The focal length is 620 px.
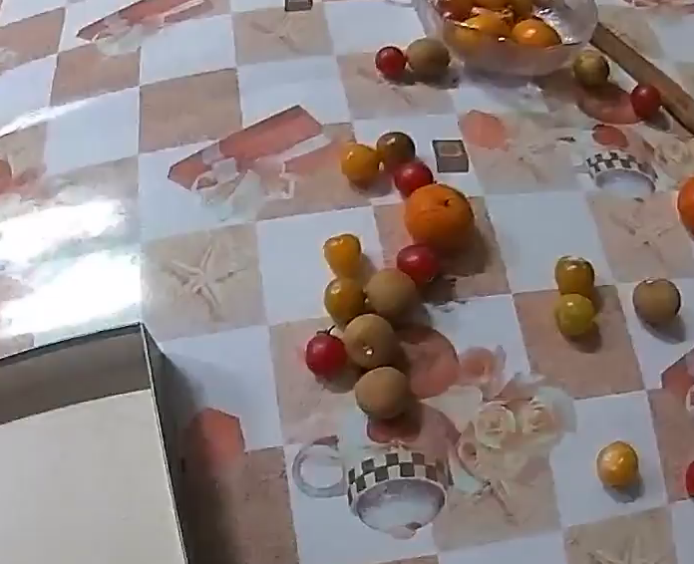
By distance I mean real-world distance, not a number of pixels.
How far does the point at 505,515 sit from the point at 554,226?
0.554ft

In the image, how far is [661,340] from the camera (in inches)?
12.57

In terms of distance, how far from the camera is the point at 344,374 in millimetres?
305

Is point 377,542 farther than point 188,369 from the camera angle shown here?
No

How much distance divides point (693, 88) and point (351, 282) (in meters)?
0.328

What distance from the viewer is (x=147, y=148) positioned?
36.6 cm

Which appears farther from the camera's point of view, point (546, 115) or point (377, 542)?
point (546, 115)

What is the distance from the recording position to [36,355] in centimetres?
27.5

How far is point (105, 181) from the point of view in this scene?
14.00 inches

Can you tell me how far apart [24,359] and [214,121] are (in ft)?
0.612

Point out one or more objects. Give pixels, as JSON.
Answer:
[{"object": "shallow dark-rimmed tray", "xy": [143, 382]}]

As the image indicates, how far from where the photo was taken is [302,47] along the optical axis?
40.5 cm

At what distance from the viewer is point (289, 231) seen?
13.40 inches

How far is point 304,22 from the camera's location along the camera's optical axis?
16.40 inches

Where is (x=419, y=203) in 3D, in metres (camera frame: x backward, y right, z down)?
(-0.319, 0.037, -0.042)

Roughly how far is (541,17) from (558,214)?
173 millimetres

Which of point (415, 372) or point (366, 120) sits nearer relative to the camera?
point (415, 372)

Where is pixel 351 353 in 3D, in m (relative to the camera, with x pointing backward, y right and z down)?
(-0.295, 0.002, 0.034)
